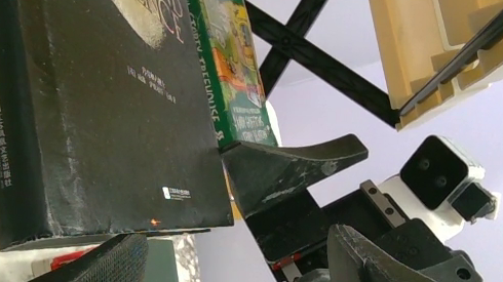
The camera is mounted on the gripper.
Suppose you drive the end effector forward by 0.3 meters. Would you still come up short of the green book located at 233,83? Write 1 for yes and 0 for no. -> 0
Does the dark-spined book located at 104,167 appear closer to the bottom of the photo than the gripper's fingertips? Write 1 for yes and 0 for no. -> 0.
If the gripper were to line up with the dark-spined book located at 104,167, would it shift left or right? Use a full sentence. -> Aligning the TCP with the dark-spined book located at 104,167 requires a shift to the left.
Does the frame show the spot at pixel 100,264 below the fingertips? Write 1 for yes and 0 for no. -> 1.
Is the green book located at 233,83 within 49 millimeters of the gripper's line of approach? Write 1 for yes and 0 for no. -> 0
